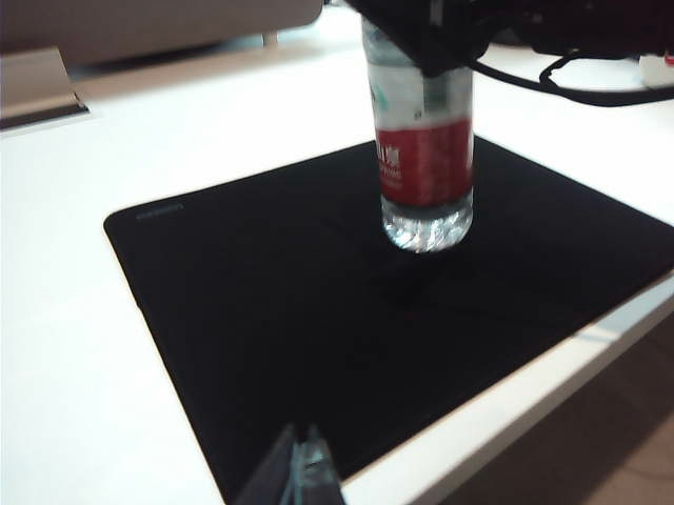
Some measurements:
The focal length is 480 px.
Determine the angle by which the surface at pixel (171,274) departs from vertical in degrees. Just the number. 88
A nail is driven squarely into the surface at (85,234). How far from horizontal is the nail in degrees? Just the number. 90
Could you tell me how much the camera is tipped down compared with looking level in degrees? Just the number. 37
